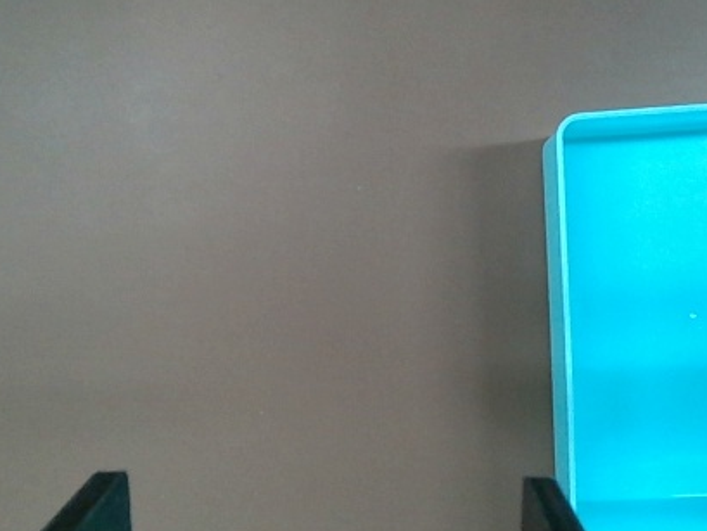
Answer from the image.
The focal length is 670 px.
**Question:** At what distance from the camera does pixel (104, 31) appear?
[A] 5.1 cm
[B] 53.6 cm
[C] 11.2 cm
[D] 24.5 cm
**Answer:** [B] 53.6 cm

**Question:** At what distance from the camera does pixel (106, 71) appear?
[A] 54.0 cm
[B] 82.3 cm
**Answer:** [A] 54.0 cm

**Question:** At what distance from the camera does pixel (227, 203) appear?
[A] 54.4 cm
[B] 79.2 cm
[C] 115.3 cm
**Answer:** [A] 54.4 cm

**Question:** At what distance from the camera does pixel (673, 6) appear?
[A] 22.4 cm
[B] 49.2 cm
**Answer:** [B] 49.2 cm

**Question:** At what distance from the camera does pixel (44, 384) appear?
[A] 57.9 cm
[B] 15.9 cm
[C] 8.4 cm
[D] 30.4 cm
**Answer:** [A] 57.9 cm

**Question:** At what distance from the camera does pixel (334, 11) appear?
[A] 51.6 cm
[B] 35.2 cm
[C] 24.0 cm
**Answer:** [A] 51.6 cm

